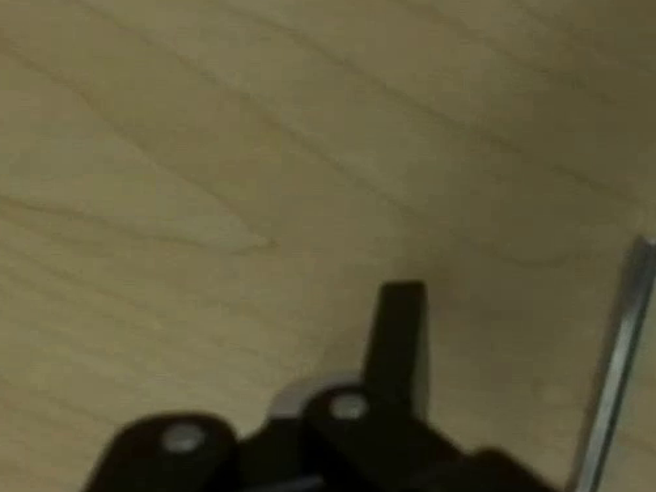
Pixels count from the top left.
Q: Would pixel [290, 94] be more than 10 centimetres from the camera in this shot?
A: Yes.
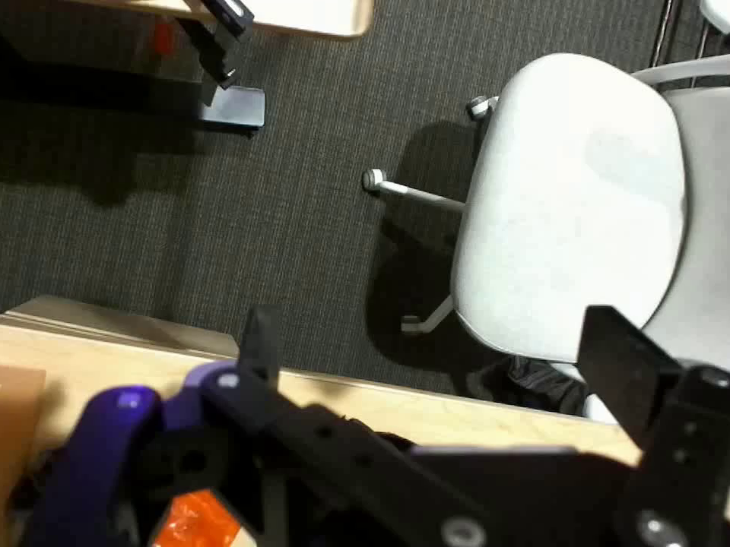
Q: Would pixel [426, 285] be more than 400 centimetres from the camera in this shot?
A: No.
